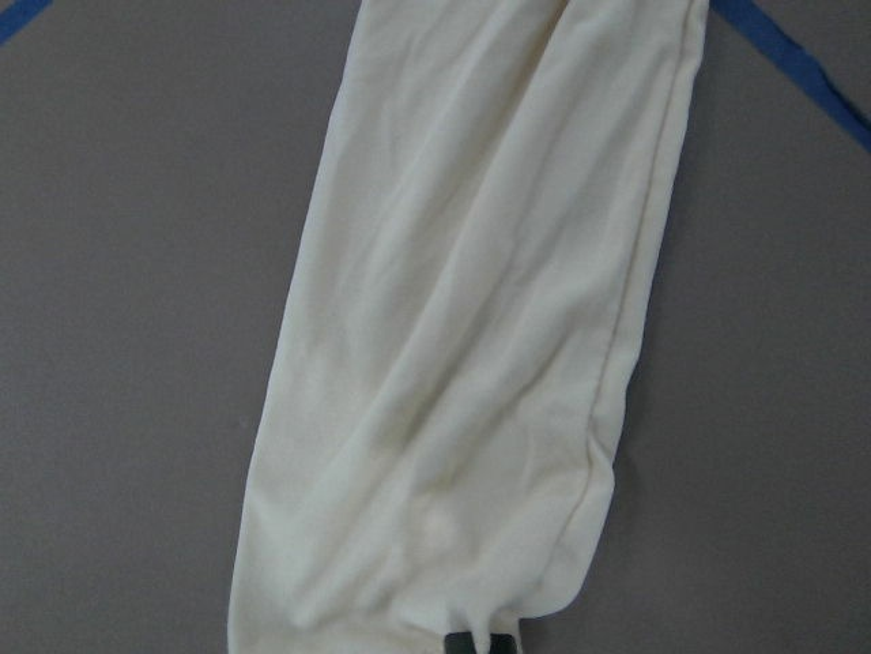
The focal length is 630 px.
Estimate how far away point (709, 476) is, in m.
0.18
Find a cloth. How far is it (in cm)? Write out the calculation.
Pixel: (428, 489)
Endpoints: (290, 290), (635, 361)
Size in the image = √((635 - 290)² + (361 - 290)²) = 352 px
True size ≈ 10.7 cm
Distance = focal length · true size / size in the image = 630 · 10.7 / 352 = 19.2 cm
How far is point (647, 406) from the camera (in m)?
0.19
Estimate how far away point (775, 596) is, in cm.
17.7
